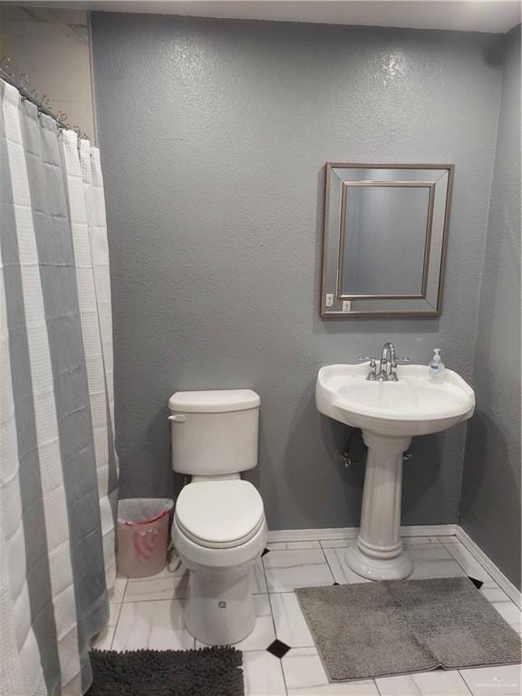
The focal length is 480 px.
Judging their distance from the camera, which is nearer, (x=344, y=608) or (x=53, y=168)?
(x=53, y=168)

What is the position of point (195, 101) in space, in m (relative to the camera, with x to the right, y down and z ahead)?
(-0.27, -1.02, 2.01)

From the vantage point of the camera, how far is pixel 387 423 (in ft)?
5.86

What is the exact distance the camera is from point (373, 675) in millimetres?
1644

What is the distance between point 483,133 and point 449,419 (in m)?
1.30

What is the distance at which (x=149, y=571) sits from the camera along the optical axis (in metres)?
2.12

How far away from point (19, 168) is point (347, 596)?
1954 millimetres

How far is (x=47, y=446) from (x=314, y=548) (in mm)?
1484

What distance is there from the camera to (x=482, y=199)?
219 cm

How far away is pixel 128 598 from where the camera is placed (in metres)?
1.99

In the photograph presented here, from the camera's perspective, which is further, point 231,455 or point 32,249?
point 231,455

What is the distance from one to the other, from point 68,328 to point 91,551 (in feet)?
2.59

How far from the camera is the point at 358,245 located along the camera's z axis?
7.05 feet

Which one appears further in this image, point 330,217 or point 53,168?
point 330,217

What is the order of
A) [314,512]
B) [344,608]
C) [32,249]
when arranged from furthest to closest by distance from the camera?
[314,512] → [344,608] → [32,249]

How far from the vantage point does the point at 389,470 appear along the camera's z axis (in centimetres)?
211

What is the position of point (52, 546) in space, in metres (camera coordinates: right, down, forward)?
(-0.61, 0.58, 1.41)

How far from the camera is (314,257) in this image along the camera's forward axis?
2.16 metres

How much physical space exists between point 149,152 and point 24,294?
1.04 m

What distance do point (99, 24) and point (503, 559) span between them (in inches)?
110

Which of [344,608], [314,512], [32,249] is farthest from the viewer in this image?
[314,512]

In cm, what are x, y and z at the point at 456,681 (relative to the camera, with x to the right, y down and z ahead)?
(66, 113, 163)

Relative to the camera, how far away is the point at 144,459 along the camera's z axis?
2270mm
